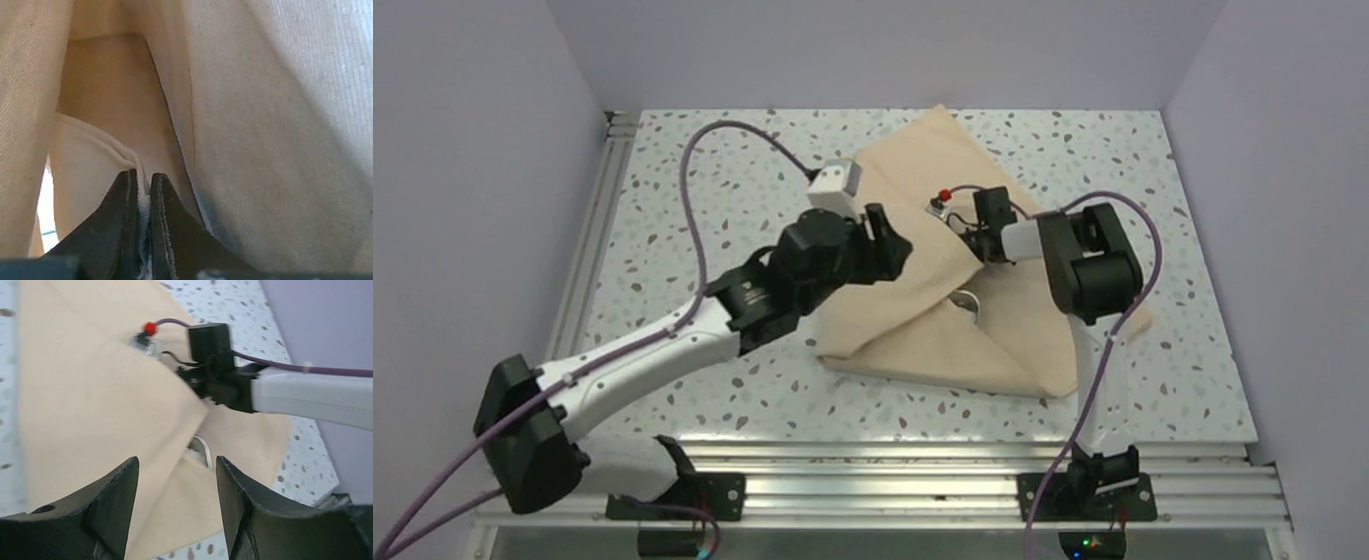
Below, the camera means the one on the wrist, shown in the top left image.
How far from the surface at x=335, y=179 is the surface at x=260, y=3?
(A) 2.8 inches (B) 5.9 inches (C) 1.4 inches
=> (C) 1.4 inches
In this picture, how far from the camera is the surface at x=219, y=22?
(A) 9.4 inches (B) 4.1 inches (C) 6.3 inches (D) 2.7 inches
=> (B) 4.1 inches
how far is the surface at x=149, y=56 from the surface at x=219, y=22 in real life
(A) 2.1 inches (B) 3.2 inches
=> (B) 3.2 inches
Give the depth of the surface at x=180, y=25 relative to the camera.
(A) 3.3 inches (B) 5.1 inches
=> (B) 5.1 inches
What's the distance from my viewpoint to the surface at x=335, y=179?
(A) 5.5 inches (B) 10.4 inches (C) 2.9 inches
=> (C) 2.9 inches
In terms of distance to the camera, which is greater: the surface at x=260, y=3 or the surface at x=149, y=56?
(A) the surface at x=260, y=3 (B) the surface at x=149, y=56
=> (B) the surface at x=149, y=56
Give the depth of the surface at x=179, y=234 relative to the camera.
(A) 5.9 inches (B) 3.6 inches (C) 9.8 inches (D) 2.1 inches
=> (B) 3.6 inches
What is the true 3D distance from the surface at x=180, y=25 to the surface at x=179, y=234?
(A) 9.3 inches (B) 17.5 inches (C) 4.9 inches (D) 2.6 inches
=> (D) 2.6 inches
